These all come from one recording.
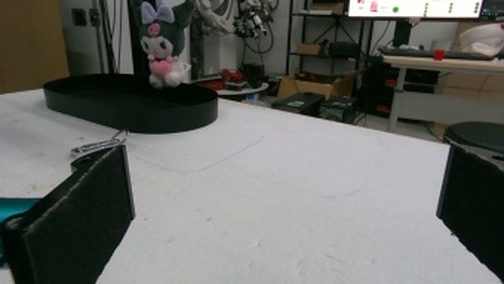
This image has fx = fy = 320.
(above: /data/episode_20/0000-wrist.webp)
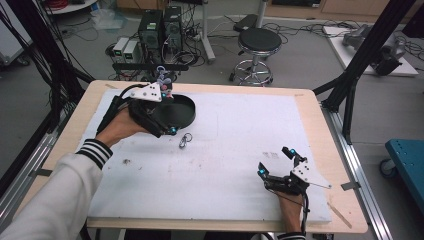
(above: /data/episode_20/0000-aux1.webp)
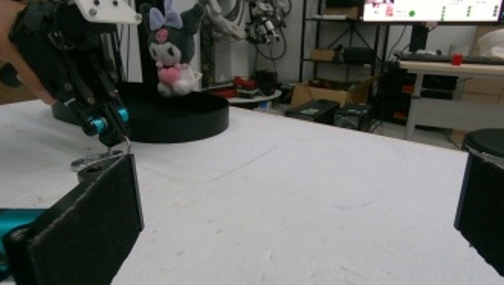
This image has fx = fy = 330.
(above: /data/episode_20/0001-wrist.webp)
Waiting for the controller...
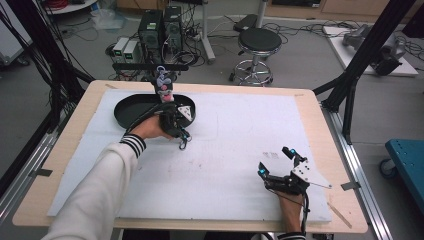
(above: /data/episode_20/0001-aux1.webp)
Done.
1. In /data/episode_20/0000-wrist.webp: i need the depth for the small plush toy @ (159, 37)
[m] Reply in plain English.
That's 0.44m.
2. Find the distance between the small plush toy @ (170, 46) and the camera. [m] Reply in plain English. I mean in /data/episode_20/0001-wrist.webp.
0.45m.
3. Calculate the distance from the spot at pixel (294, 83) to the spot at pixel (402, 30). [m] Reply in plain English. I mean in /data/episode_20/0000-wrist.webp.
My estimate is 1.03m.
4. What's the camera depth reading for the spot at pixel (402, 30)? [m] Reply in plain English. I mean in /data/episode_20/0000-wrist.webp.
Somewhere near 1.61m.
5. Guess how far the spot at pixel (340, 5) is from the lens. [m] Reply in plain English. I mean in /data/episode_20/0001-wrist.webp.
It's about 2.83m away.
